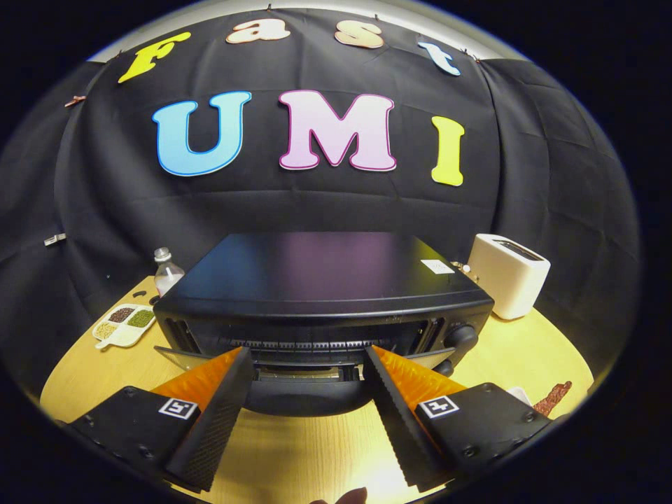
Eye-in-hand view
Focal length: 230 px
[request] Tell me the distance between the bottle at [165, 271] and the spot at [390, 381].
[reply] Straight line: 35.9 cm.
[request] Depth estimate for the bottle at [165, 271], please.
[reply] The bottle at [165, 271] sits about 29.1 cm away.
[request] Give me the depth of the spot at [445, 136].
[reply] I'd say 64.3 cm.
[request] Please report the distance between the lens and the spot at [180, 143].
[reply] Looks like 48.1 cm.
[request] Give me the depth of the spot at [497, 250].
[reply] Approximately 44.7 cm.
